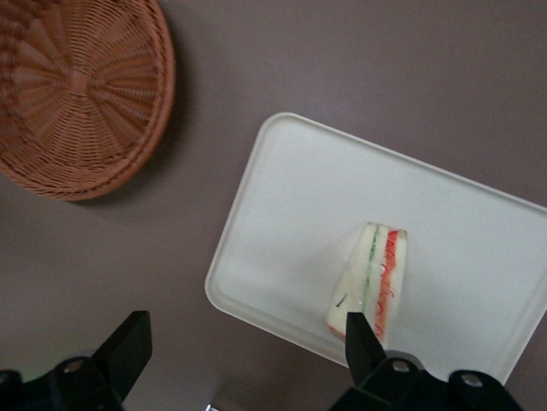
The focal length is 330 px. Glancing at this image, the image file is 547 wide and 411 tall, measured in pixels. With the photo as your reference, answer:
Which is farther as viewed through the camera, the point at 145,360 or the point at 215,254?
the point at 215,254

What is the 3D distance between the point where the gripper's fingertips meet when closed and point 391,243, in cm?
26.4

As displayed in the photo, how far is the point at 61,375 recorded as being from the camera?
99 mm

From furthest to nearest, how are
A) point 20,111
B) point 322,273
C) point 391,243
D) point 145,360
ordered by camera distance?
point 20,111, point 322,273, point 391,243, point 145,360

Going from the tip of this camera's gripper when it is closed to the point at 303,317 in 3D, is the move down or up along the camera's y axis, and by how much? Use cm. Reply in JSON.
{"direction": "down", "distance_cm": 8.6}

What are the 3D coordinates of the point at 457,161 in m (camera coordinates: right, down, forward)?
(0.208, -0.055, 0.376)

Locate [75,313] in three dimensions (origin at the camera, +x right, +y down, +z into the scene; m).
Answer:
(-0.294, 0.152, 0.484)

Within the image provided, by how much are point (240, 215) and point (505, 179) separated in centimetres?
31.1

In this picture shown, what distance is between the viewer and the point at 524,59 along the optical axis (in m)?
0.355

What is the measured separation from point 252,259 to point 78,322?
0.286 meters

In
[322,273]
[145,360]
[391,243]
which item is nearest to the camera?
[145,360]

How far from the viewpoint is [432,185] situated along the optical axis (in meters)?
0.383

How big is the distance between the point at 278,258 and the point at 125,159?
221mm

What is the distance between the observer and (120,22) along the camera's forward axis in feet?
1.334

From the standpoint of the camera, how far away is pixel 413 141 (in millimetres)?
382

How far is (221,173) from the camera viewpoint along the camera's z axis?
0.424 meters

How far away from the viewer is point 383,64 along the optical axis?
379 millimetres

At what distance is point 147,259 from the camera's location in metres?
0.455

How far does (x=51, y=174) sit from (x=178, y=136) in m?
0.172

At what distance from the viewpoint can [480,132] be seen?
36.9 cm

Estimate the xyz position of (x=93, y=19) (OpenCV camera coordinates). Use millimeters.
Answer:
(-228, -238, 412)

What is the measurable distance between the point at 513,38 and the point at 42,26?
1.857 feet

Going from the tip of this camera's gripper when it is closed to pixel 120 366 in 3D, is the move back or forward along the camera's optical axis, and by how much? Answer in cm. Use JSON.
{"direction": "back", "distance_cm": 4.5}

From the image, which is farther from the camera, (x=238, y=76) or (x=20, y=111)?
(x=20, y=111)

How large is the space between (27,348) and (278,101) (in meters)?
0.524

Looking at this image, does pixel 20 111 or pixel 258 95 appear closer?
pixel 258 95

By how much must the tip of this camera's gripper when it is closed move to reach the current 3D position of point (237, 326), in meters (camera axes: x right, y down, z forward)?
(-0.040, 0.104, 0.280)
